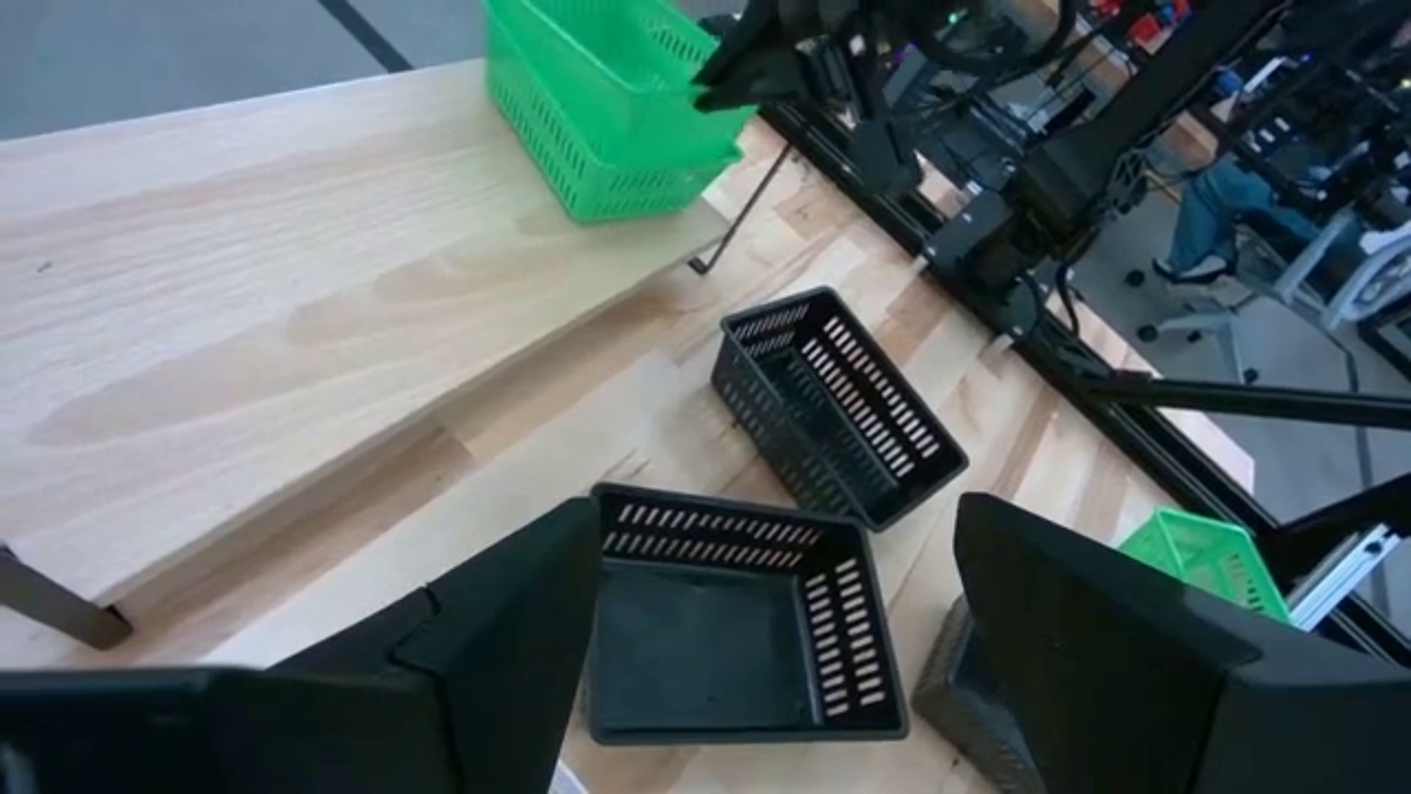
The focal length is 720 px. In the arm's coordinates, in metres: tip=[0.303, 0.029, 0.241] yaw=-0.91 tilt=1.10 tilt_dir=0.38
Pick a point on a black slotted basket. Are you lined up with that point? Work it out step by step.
Black slotted basket: pixel (739, 649)
Where the gripper would land if it went straight down: (468, 778)
Gap right in the picture ~ 0.135 m
Gap up in the picture ~ 0.081 m
Picture right, in the arm's axes = (cos(yaw), sin(yaw)) = (cos(-0.91), sin(-0.91)) = (0.614, -0.790)
Picture up, in the arm's axes = (-sin(yaw), cos(yaw)) = (0.790, 0.614)
Move = gap right * picture right + gap up * picture up = 0.135 * (0.614, -0.790) + 0.081 * (0.790, 0.614) = (0.147, -0.057) m
New position = tip + move = (0.303, 0.029) + (0.147, -0.057) = (0.450, -0.028) m
Length of the move = sqrt(0.147**2 + (-0.057)**2) = 0.158 m
Lined up (within 0.02 m)? 0.158 >= 0.02, so no
